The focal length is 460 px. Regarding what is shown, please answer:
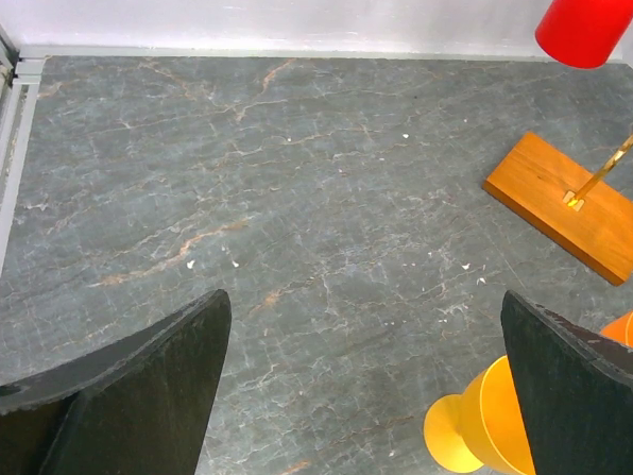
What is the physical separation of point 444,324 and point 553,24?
33.8cm

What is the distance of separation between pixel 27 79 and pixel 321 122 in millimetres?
380

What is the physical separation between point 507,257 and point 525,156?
0.491ft

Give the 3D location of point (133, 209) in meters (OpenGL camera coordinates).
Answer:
(-0.204, 0.031, -0.548)

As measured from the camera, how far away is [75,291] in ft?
1.643

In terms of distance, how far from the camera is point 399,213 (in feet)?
1.849

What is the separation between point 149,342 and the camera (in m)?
0.104

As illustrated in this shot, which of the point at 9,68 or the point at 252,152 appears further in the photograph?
the point at 9,68

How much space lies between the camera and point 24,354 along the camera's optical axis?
1.542 ft

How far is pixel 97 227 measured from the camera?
536 mm

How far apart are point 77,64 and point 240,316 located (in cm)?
41.5

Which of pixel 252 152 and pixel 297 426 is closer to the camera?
pixel 297 426

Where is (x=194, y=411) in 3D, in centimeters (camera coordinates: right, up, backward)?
(-3.1, -4.5, -12.1)

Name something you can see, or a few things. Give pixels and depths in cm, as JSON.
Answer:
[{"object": "table", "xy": [237, 201], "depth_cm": 56.0}]

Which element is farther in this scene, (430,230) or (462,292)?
(430,230)

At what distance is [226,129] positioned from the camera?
609 millimetres

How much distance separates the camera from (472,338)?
492 mm

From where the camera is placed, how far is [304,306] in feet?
1.648
